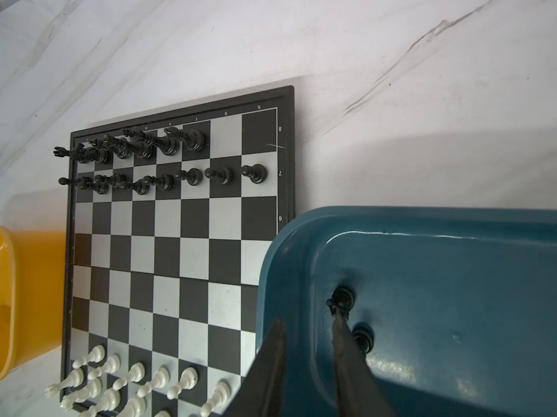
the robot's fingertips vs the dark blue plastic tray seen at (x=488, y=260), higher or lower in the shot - lower
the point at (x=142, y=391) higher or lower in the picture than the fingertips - lower
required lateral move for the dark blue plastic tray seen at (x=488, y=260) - right
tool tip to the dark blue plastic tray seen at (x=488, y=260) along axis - 6 cm
